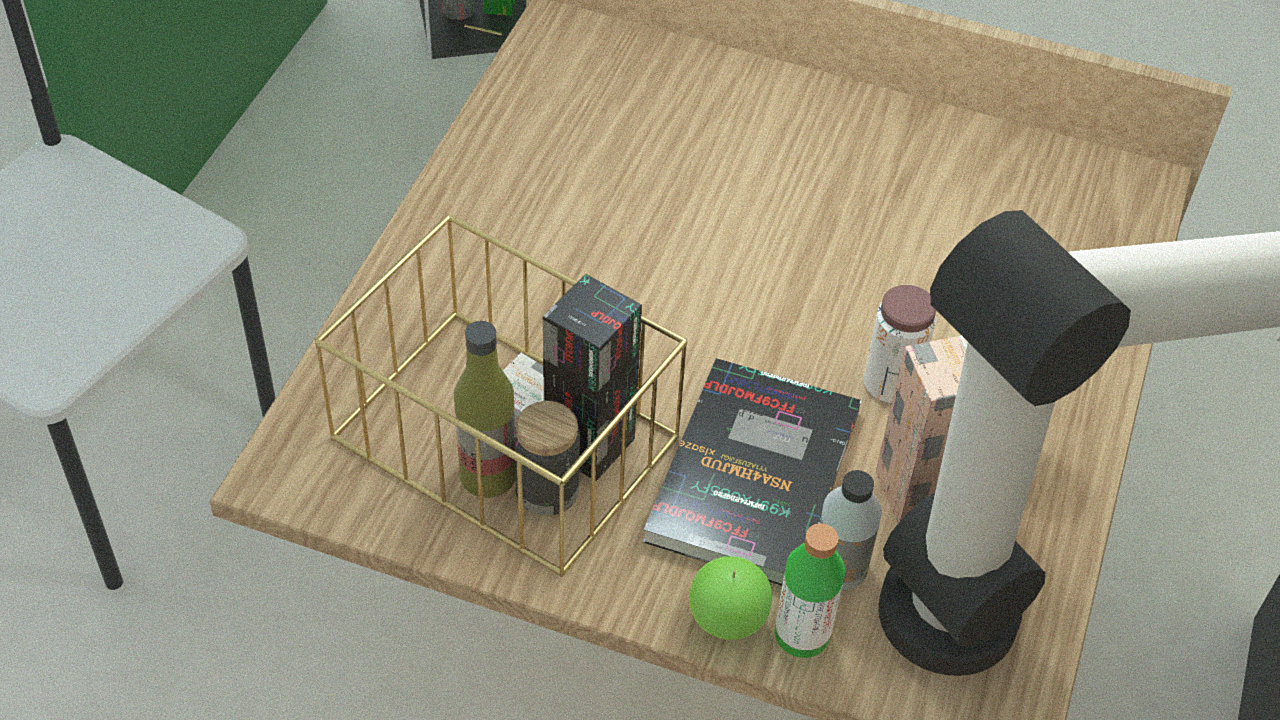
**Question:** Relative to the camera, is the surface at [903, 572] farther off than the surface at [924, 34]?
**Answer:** no

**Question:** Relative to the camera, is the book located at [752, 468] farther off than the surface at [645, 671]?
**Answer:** no

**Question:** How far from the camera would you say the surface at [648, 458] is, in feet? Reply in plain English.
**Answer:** Estimated at 6.1 feet.

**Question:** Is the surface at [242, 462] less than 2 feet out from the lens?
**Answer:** no

